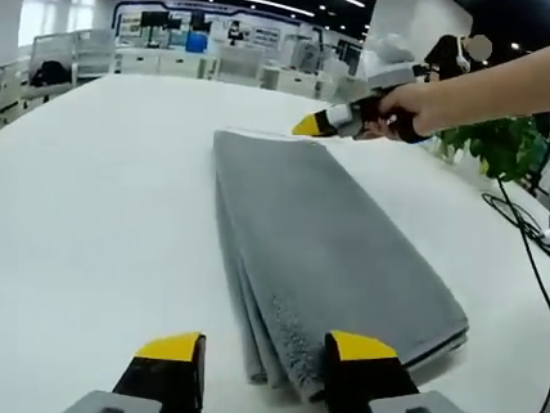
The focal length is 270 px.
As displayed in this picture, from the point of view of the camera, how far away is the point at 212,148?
38.6 cm

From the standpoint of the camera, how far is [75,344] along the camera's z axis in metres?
0.11

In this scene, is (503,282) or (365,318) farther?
(503,282)

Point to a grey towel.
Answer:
[323,245]

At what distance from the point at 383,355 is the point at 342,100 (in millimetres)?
3024

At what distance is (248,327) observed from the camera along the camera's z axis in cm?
15.9

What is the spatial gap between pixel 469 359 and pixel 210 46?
3.41 meters

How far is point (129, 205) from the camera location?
0.23m

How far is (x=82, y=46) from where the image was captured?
1.79 m

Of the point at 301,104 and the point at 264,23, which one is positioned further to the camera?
the point at 264,23

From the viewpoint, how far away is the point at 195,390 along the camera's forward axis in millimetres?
68

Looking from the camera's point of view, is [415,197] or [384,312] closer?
[384,312]

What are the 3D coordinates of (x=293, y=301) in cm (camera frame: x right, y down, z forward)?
(1.0, 5.4, 14.8)

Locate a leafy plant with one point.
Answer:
[512, 144]

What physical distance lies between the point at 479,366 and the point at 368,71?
34.7 centimetres

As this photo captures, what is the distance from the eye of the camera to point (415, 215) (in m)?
0.36

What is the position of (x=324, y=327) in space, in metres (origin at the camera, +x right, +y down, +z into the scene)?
(0.026, 0.065, 0.134)

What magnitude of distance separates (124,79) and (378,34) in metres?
3.85

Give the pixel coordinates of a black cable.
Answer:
(540,283)

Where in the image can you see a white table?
(28, 259)

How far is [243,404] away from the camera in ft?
0.38
